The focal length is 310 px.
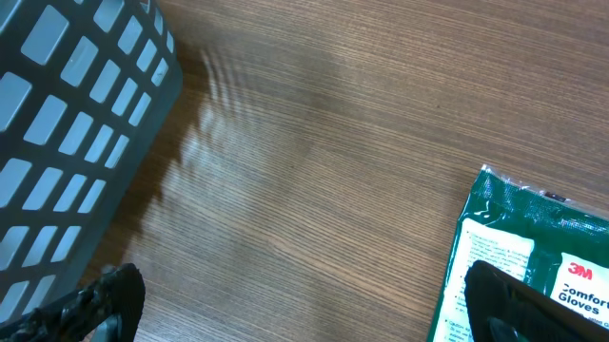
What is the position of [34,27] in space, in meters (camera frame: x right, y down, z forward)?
(-0.127, -0.068, 0.143)

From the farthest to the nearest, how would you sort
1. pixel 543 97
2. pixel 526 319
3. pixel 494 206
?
pixel 543 97
pixel 494 206
pixel 526 319

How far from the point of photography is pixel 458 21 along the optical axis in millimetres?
296

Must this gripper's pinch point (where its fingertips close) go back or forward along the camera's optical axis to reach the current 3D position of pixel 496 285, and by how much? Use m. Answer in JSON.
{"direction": "back", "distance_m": 0.017}

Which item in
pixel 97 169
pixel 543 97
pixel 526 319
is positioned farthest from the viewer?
pixel 543 97

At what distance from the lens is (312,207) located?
0.861 feet

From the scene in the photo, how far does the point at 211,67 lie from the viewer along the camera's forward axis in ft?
0.99

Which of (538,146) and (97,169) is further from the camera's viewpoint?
(538,146)

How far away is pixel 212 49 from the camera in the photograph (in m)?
0.31

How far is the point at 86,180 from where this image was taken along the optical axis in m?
0.21

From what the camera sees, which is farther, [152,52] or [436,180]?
[436,180]

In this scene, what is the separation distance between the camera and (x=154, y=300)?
0.25 metres

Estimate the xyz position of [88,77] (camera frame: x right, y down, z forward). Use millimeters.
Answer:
(-129, -56, 181)

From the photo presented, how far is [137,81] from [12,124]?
88mm

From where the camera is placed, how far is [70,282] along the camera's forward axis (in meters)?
0.25

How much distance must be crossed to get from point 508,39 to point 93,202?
38.5 centimetres

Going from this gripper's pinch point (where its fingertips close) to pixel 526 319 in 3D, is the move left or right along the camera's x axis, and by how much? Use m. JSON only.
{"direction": "right", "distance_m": 0.051}

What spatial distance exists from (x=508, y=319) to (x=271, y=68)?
0.898 feet

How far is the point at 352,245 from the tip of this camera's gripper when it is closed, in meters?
0.16

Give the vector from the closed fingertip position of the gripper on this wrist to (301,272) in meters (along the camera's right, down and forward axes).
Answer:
(-0.003, 0.048, 0.155)

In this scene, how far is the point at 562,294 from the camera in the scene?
22.0 centimetres

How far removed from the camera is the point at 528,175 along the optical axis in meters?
0.26

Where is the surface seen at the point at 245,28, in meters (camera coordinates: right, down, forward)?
(-0.062, -0.146, 0.311)

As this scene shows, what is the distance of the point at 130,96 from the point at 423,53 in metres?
0.25

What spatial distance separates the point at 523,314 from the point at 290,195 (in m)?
0.21

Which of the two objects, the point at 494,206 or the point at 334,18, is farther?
the point at 334,18

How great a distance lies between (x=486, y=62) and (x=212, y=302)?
0.32 m
